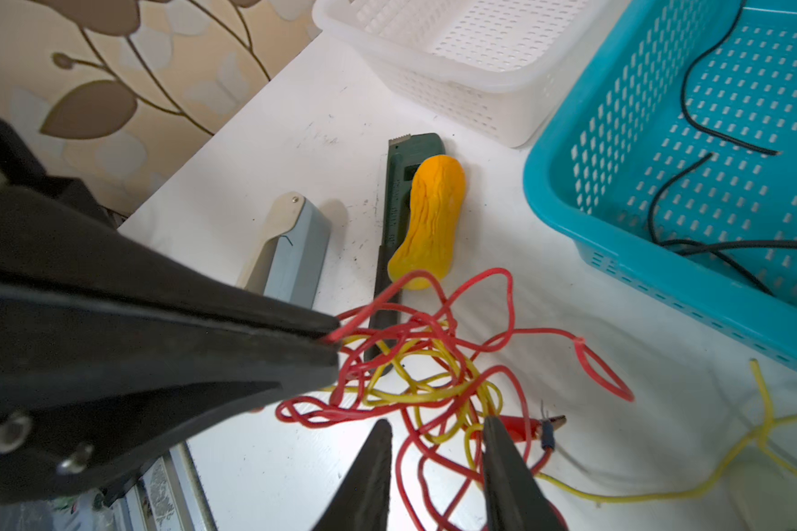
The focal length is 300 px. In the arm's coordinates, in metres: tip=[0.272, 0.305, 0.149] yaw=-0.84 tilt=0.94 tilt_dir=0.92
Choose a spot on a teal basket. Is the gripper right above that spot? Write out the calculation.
Teal basket: pixel (774, 89)
Spot straight below the gripper: (483, 426)
Error right in the picture ≈ 0.255 m
Error up in the picture ≈ 0.228 m
Picture right, in the arm's axes = (cos(yaw), sin(yaw)) = (cos(-0.84), sin(-0.84)) = (0.667, -0.745)
Picture up, in the arm's axes = (-sin(yaw), cos(yaw)) = (0.745, 0.667)
Move = error right × picture right + error up × picture up = 0.255 × (0.667, -0.745) + 0.228 × (0.745, 0.667) = (0.340, -0.038) m
New position = tip + move = (0.272, 0.305) + (0.340, -0.038) = (0.612, 0.267) m
Length of the move = √(0.340² + (-0.038)²) = 0.342 m
Lined up (within 0.02 m)? 0.342 ≥ 0.02, so no
